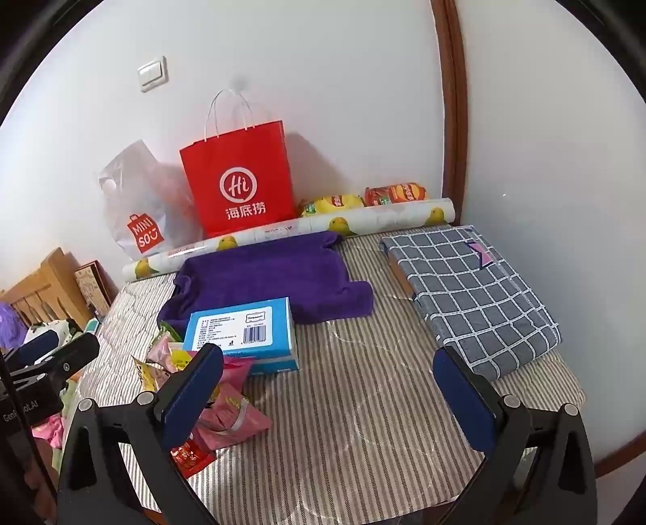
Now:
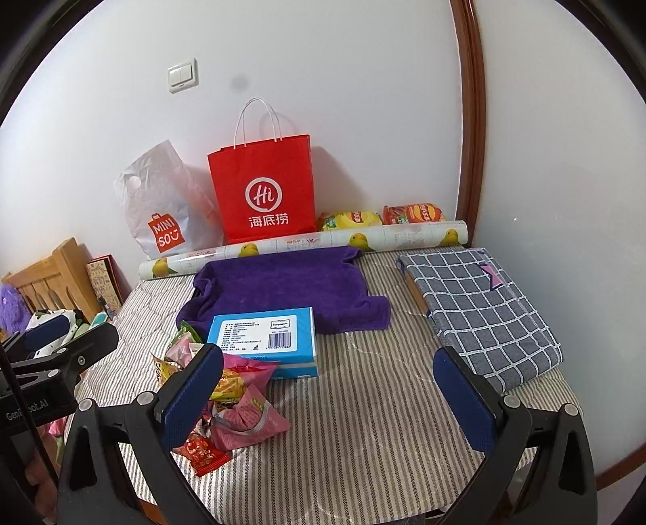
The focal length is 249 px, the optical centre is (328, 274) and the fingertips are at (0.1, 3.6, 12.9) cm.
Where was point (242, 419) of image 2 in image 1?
[219, 419]
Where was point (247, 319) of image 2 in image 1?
[223, 314]
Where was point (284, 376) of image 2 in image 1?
[263, 371]
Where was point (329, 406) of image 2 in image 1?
[311, 400]
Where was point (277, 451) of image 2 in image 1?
[260, 450]
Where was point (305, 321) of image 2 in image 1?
[281, 312]
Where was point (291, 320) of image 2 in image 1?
[266, 312]
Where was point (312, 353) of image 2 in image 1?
[288, 345]
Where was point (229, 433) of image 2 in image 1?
[210, 434]
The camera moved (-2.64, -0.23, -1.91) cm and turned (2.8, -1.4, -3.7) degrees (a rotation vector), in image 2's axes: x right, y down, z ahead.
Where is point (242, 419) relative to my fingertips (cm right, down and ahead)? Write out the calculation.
In image 1: (219, 419)
Lens distortion: too large to triangulate
Depth by eye ≈ 23.1 cm
Right of the camera ≈ -9.6 cm
Down from the camera ≈ 16.1 cm
From the fingertips = (right, down, depth) - fingertips = (-9.6, 16.1, 23.1) - (0.1, 3.6, 12.9) = (-9.7, 12.5, 10.2) cm
Would the fingertips close on that exact spot? no
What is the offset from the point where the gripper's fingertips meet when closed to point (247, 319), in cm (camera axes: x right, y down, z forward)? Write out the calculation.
In image 1: (223, 314)
Lens distortion: too large to triangulate
Depth by eye ≈ 35.1 cm
Right of the camera ≈ -11.9 cm
Down from the camera ≈ 6.6 cm
From the fingertips = (right, down, depth) - fingertips = (-11.9, 6.6, 35.1) - (0.1, 3.6, 12.9) = (-12.0, 3.0, 22.2) cm
Would the fingertips close on that exact spot? no
